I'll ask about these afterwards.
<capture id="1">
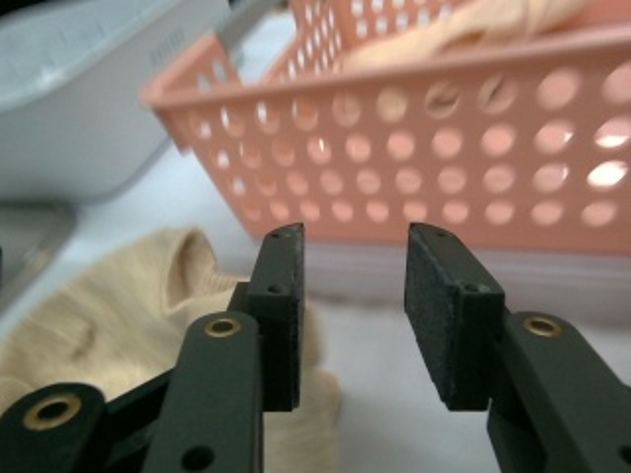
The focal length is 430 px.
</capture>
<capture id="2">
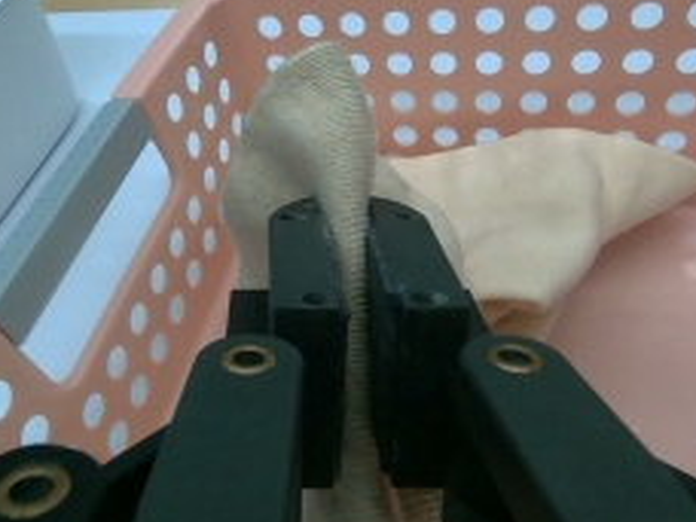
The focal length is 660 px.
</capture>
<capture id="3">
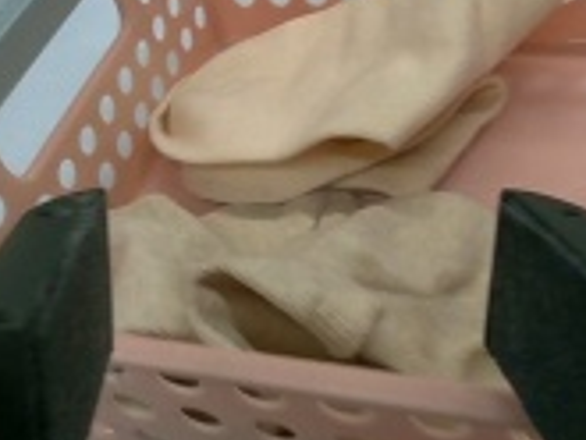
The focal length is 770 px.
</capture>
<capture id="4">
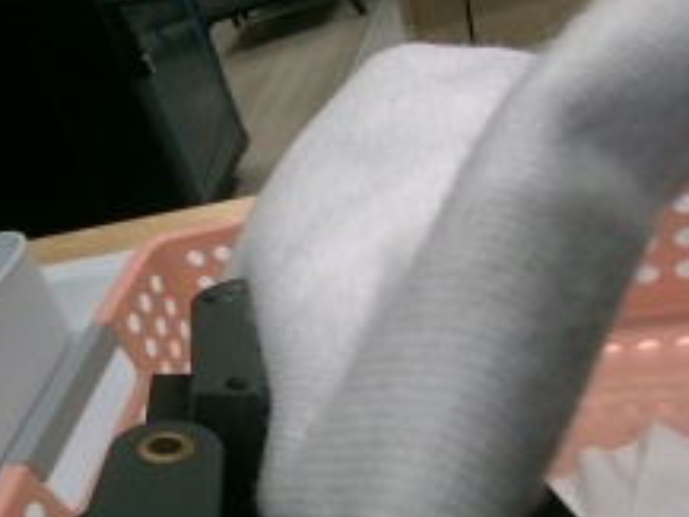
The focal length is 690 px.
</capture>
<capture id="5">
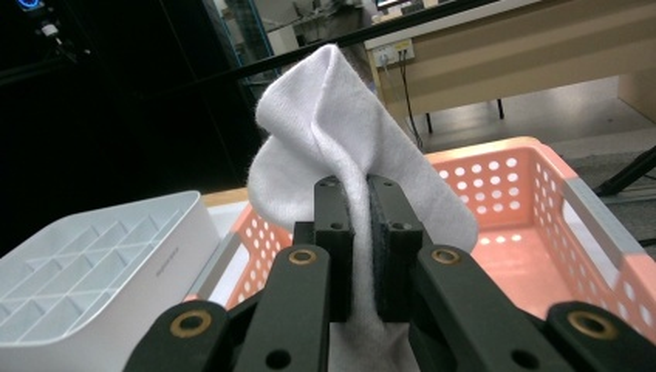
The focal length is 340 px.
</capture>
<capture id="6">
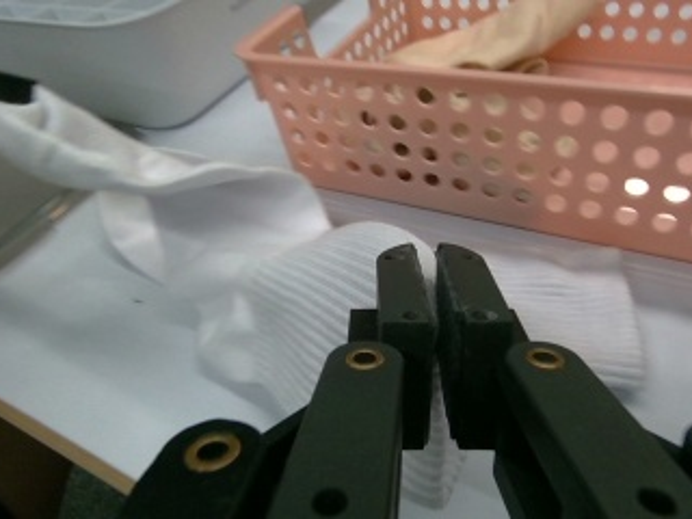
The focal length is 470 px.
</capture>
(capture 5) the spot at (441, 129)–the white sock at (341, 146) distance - 86.9 inches
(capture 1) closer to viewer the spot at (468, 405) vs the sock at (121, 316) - The spot at (468, 405)
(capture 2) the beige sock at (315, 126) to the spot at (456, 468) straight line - 2.1 inches
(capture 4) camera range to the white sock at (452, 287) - 2.7 inches
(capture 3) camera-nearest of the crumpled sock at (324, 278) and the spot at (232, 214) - The crumpled sock at (324, 278)
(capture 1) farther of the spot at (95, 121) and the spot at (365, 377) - The spot at (95, 121)
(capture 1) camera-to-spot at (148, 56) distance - 11.6 inches
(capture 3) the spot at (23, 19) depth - 8.2 inches
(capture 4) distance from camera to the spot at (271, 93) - 109.1 inches
